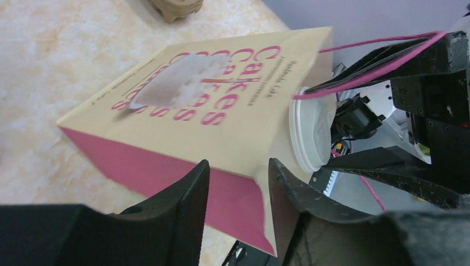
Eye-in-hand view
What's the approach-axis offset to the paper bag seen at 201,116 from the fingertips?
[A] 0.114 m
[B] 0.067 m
B
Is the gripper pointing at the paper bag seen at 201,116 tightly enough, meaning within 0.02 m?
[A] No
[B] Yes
A
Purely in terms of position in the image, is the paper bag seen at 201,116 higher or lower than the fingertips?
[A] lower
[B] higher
B
